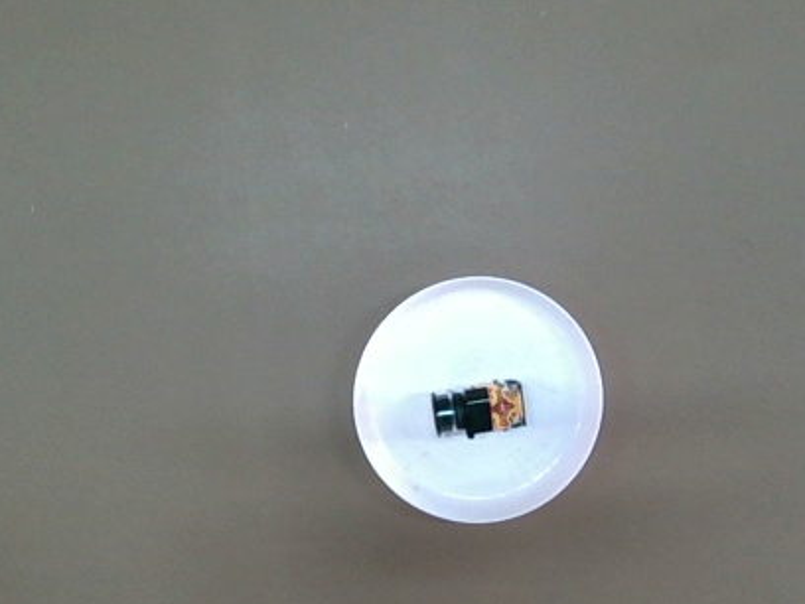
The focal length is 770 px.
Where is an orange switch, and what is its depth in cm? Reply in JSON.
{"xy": [484, 411], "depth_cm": 55.4}
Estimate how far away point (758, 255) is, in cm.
56.7
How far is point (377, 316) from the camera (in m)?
0.575
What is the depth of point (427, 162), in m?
0.558
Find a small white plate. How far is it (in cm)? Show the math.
Location: (476, 482)
Edges: (354, 399), (602, 399)
Apparent size = 602 - 354 = 248 px
Physical size: about 18.4 cm
Distance from the camera = focal length * physical size / apparent size = 770 * 18.4 / 248 = 57.1 cm
